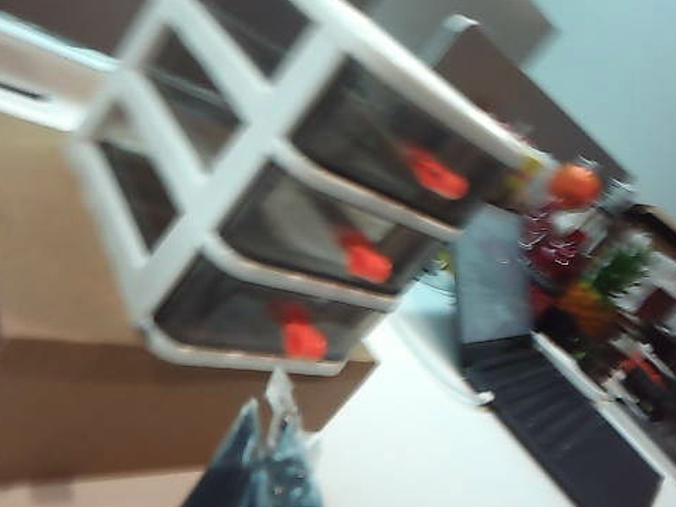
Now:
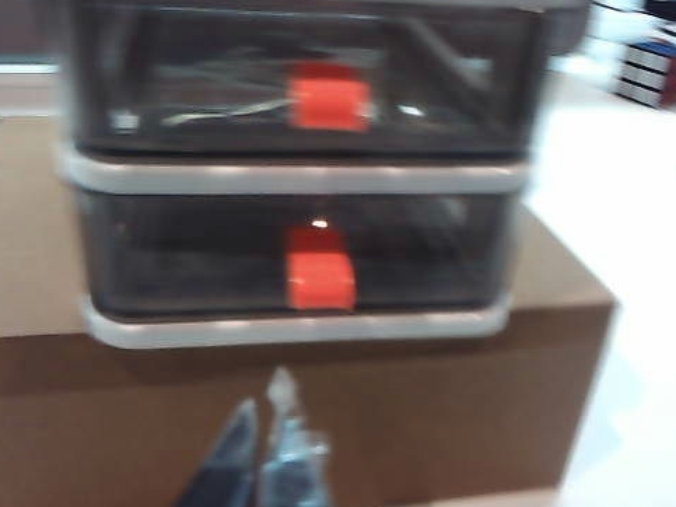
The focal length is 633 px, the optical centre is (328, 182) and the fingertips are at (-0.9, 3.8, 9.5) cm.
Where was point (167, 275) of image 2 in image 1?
[220, 322]
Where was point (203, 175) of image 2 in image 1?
[286, 279]
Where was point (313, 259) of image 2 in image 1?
[302, 329]
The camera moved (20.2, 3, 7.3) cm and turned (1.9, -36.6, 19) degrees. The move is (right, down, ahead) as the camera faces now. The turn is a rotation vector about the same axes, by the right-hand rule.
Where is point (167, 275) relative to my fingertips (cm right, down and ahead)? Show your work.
Match in image 1: (220, 322)
Lens distortion: small
Corrected for the turn = (220, 322) rotated by (-1.9, 36.6, -19) degrees = (710, 321)
Disparity in x = 710 − 167 = 543 px
Pixels from centre = 710 − 328 = 382 px
Depth = (focal length × move right − pixels from centre × move ahead) / disparity = (633 × 20.2 − 382 × 7.3) / 543 = (12786.6 − 2788.6) / 543 = 9998 / 543 = 18.4 cm
Right of the camera = (x − centre x) × depth / focal length = (167 − 328) × 18.4 / 633 = -4.7 cm
Down from the camera = (y − centre y) × depth / focal length = (275 − 182) × 18.4 / 633 = 2.7 cm
From the fingertips = (right, down, depth) − fingertips = (-4.7, 2.7, 18.4) − (-0.9, 3.8, 9.5) = (-3.8, -1.1, 8.9) cm
If I closed now, would that point be between the fingertips? no
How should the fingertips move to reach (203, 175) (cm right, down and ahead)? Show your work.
Match in image 1: (286, 279)
Lens distortion: small
Corrected for the turn = (286, 279) rotated by (-1.9, 36.6, -19) degrees = (778, 255)
Disparity in x = 778 − 203 = 575 px
Pixels from centre = 778 − 328 = 450 px
Depth = (focal length × move right − pixels from centre × move ahead) / disparity = (633 × 20.2 − 450 × 7.3) / 575 = (12786.6 − 3285) / 575 = 9501.6 / 575 = 16.5 cm
Right of the camera = (x − centre x) × depth / focal length = (203 − 328) × 16.5 / 633 = -3.3 cm
Down from the camera = (y − centre y) × depth / focal length = (175 − 182) × 16.5 / 633 = -0.2 cm
From the fingertips = (right, down, depth) − fingertips = (-3.3, -0.2, 16.5) − (-0.9, 3.8, 9.5) = (-2.4, -4.0, 7.0) cm
If I closed now, would that point be between the fingertips? no
